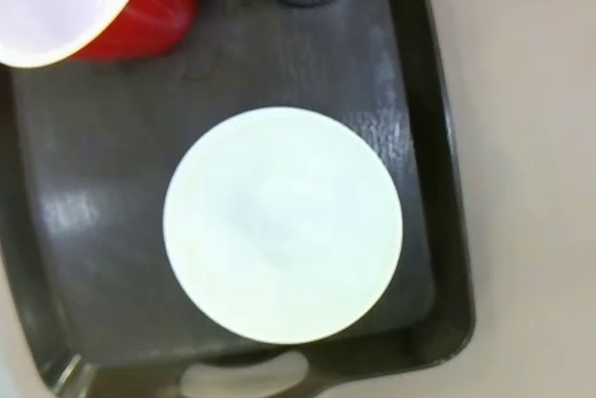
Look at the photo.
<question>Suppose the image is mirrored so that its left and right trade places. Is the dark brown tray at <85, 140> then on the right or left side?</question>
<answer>Right.</answer>
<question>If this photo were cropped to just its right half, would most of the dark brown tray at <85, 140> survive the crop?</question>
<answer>No.</answer>
